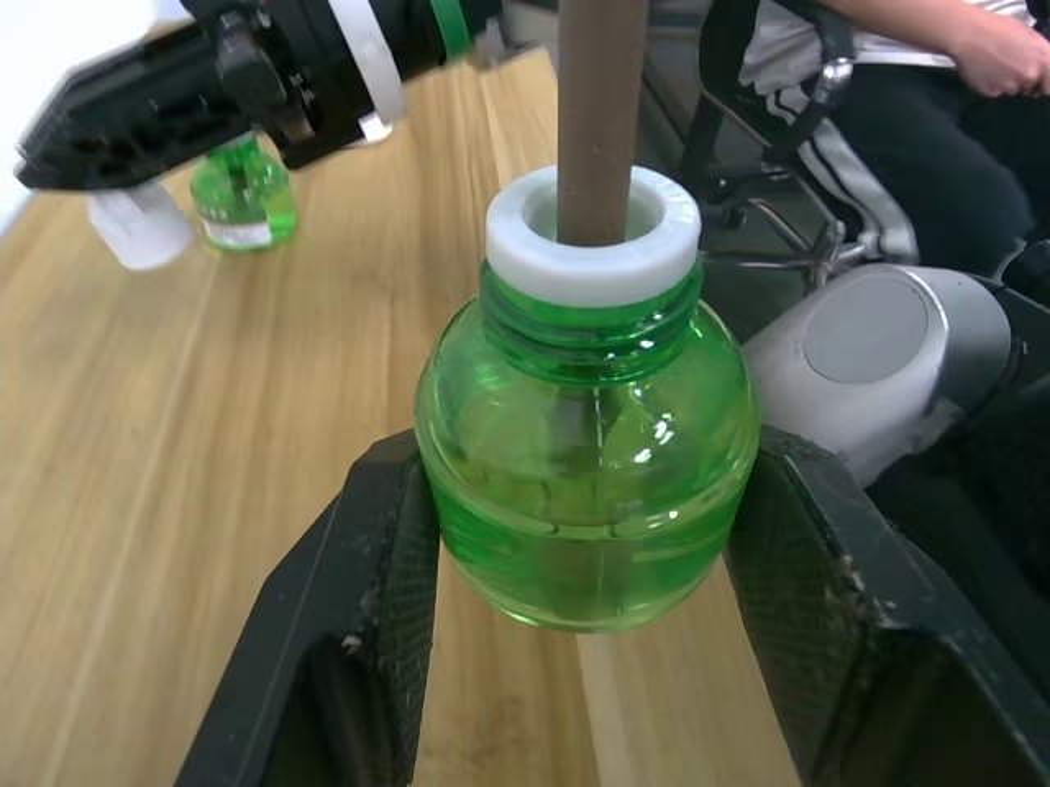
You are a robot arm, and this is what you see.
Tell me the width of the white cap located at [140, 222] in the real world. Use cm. Roughly 2.5 cm.
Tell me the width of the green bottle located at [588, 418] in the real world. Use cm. Roughly 4.0 cm.
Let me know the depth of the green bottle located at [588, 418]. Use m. Its depth is about 0.069 m.
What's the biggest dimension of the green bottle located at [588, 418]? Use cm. I make the green bottle located at [588, 418] about 5.6 cm.
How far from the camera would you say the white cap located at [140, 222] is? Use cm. Depth: 20.4 cm.
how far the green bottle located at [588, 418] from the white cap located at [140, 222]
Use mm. Roughly 193 mm in a straight line.
